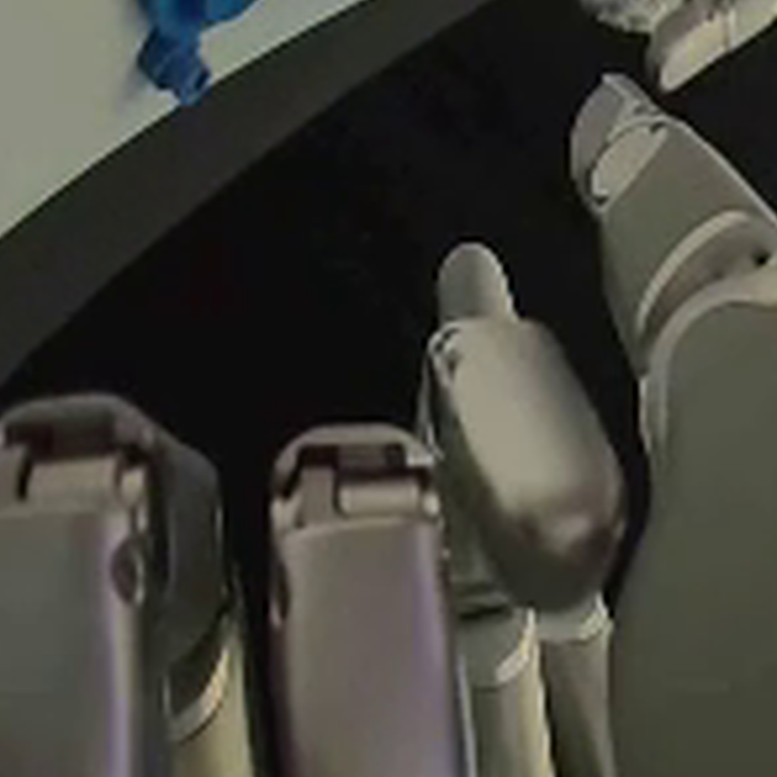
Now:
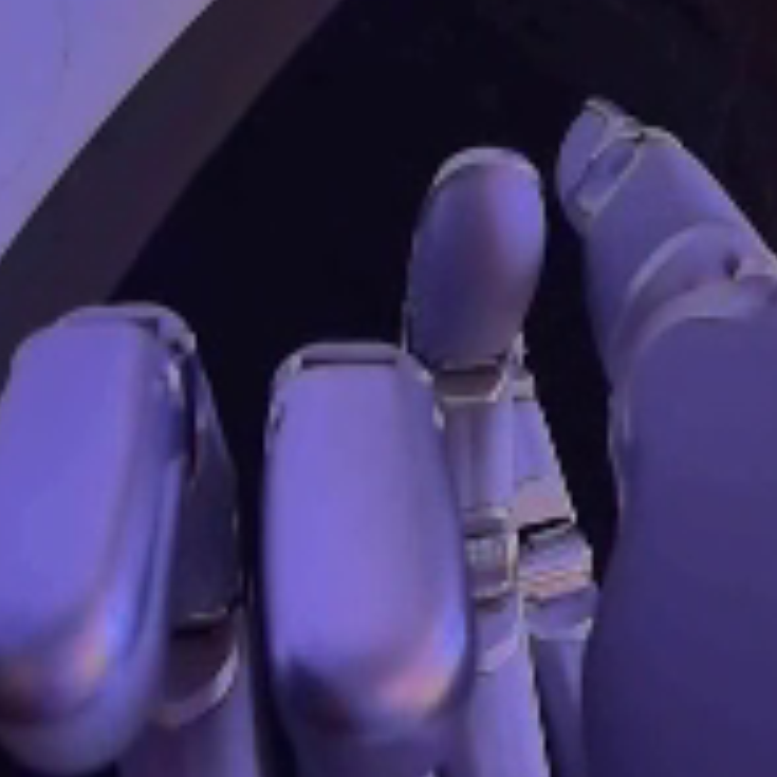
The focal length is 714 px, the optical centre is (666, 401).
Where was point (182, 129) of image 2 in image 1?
[22, 313]
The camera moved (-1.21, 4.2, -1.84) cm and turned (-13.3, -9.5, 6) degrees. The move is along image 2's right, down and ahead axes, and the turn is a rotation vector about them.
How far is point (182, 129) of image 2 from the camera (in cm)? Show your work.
In image 1: (22, 313)
Lens distortion: too large to triangulate
Depth: about 28.6 cm
